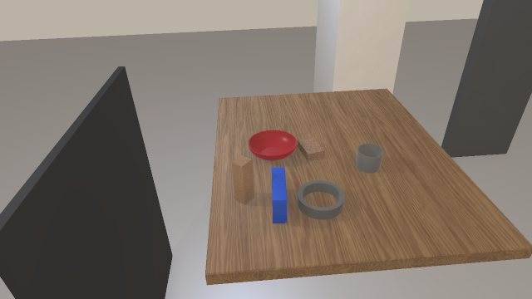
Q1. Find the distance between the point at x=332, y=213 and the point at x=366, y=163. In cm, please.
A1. 17.6

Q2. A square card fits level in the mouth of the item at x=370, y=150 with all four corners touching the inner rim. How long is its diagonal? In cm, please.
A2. 5.5

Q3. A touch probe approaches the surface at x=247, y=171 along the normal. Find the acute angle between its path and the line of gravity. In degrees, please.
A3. 90

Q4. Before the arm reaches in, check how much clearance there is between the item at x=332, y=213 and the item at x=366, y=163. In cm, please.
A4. 10.4

